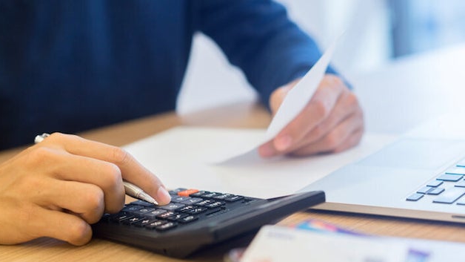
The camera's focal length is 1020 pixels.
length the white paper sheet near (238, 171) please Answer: 253 millimetres
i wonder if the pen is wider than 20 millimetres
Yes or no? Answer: no
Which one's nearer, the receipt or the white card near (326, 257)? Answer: the white card
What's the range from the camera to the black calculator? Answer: 746 millimetres
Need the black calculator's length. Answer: 170 millimetres
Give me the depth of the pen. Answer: 800 millimetres
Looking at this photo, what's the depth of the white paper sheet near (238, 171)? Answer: 940 millimetres
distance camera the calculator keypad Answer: 778 millimetres
